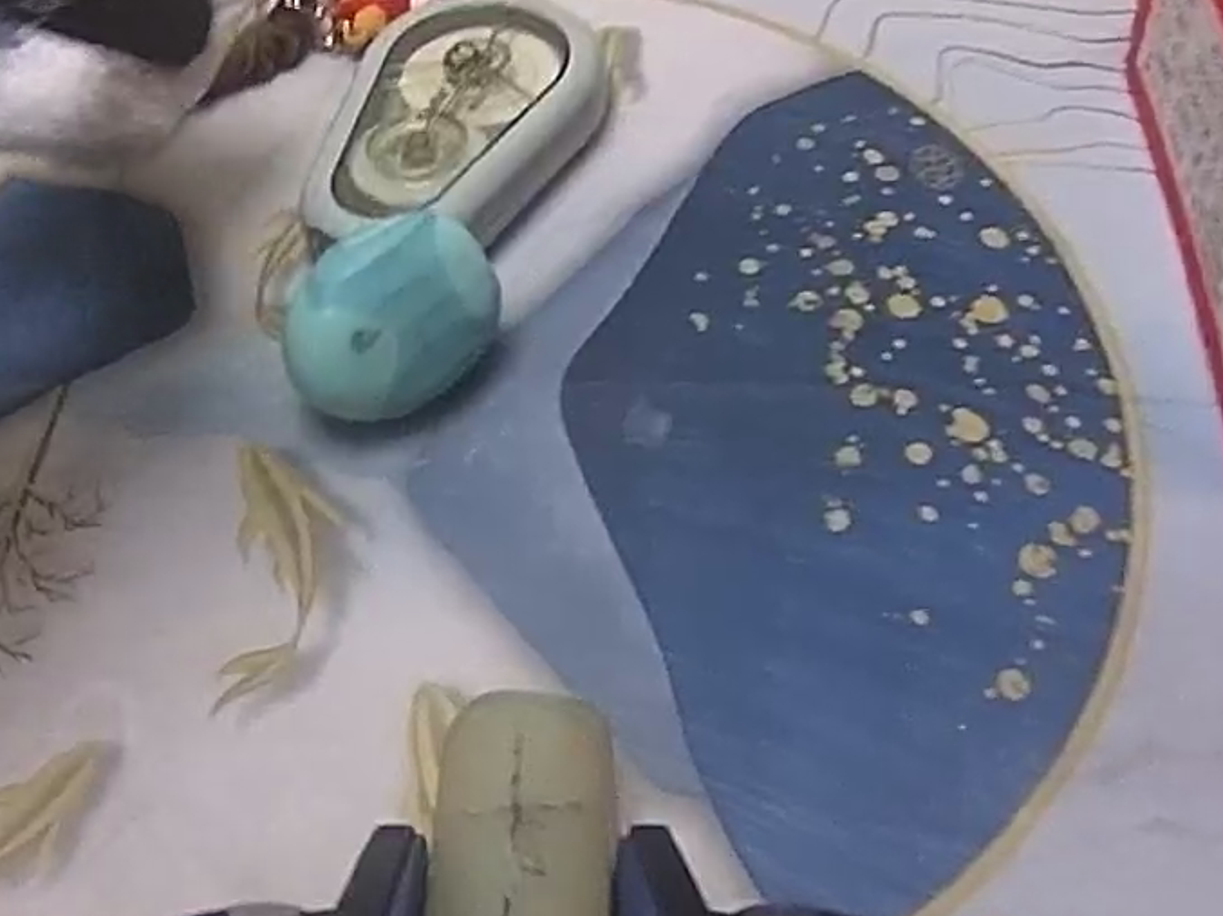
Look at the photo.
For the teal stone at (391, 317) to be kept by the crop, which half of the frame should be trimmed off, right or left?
Right.
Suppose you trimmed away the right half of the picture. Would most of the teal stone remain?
Yes.
